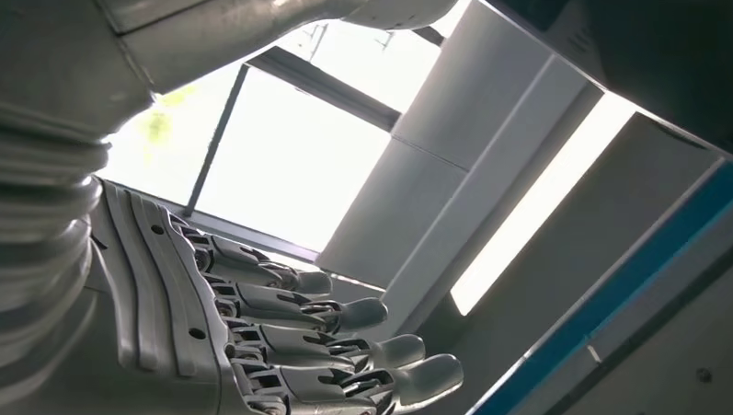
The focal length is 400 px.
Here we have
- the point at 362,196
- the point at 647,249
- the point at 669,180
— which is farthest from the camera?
the point at 362,196

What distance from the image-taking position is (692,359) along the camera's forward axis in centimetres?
131.7

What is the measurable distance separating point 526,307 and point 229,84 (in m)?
1.955

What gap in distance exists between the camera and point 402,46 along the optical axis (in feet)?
7.009

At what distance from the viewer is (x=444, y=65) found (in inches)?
79.95

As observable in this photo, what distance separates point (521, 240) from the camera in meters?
1.566

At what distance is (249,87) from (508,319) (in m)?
1.879

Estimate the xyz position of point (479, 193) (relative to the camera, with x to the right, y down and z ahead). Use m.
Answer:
(0.672, -0.081, 2.348)

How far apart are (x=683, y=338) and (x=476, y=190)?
1.223m

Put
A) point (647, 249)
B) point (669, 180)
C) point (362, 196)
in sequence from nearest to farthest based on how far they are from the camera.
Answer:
point (647, 249) → point (669, 180) → point (362, 196)

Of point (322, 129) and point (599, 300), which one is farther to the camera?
point (322, 129)

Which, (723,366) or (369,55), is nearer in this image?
(723,366)

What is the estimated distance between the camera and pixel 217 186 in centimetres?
226.3

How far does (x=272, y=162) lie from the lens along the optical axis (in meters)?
2.266

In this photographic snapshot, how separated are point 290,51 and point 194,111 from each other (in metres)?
0.589

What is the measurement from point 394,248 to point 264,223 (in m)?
0.810

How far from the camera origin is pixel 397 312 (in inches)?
103.30

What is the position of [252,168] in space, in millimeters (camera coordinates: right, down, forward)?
(-646, -218, 2258)

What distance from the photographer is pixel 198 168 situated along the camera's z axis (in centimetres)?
219.3

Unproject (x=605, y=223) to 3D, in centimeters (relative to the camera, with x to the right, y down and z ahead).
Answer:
(113.1, 7.4, 184.8)

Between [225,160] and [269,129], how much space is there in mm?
304

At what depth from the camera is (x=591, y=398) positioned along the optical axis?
1.558 meters

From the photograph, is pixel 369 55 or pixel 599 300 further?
pixel 369 55
